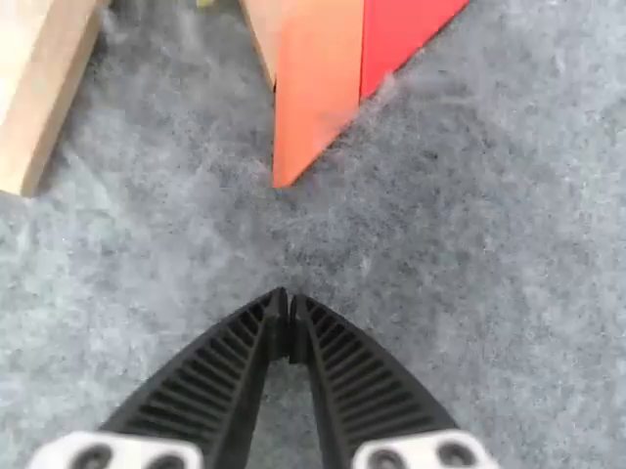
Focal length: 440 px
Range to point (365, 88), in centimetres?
13.7 cm
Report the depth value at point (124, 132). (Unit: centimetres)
12.7 cm
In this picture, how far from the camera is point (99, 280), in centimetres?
12.3 cm
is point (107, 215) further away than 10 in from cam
no
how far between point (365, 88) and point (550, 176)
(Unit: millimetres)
73 mm
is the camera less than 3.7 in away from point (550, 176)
no
